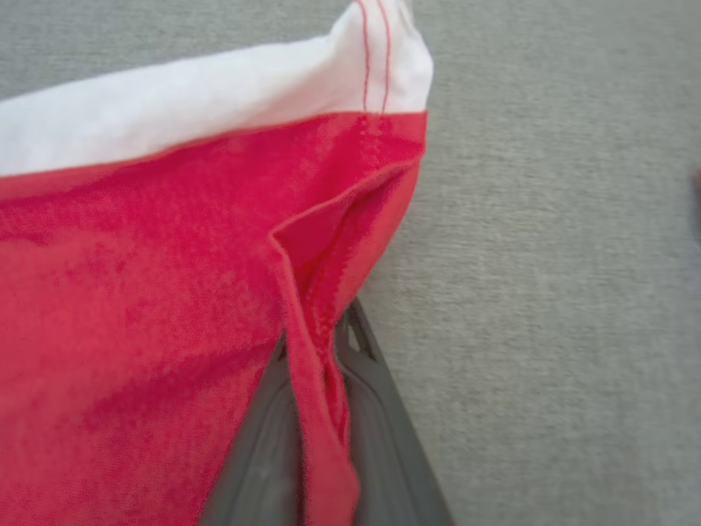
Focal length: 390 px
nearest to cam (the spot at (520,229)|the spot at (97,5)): The spot at (520,229).
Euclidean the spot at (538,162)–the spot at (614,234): 3.3 cm.
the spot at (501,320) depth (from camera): 10.9 cm.
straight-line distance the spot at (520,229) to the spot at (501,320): 3.0 cm.
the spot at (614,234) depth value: 12.2 cm.
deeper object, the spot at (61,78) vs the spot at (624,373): The spot at (61,78).
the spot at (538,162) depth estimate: 12.8 cm.
